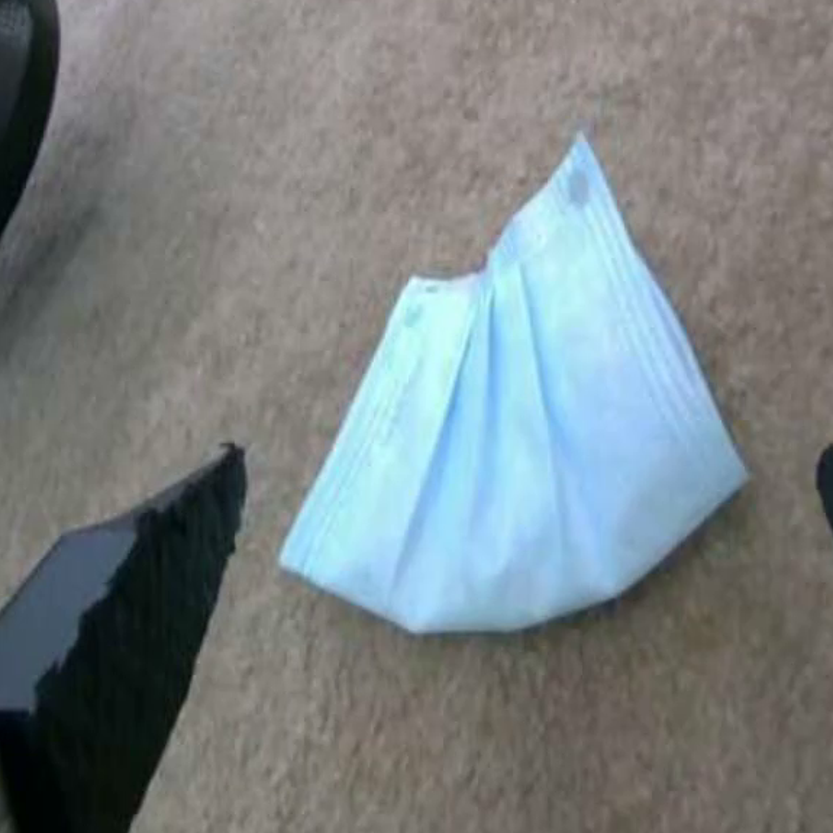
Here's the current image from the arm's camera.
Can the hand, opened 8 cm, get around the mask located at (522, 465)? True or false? false
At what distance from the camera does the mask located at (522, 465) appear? 17.8 cm
